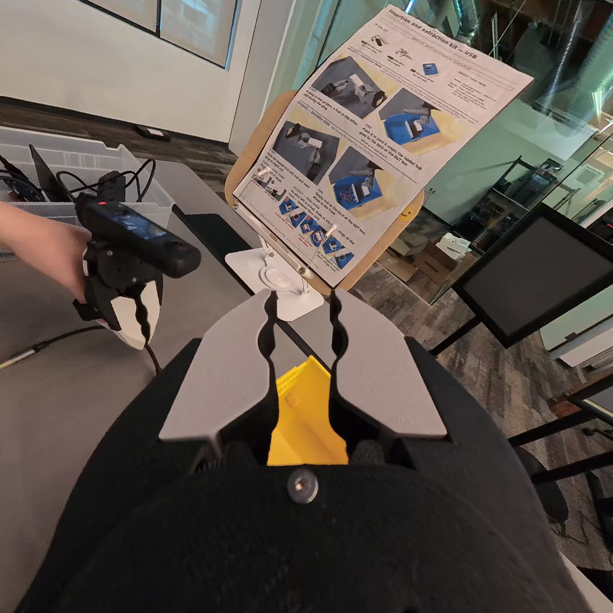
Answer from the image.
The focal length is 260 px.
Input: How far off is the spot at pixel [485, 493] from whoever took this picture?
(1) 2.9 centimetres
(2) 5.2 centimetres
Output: 2
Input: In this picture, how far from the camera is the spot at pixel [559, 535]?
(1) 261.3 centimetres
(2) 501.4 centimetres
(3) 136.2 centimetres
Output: 3
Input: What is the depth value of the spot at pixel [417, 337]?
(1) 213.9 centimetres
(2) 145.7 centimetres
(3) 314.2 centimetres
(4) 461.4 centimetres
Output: 1
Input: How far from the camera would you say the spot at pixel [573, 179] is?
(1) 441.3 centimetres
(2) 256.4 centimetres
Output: 1
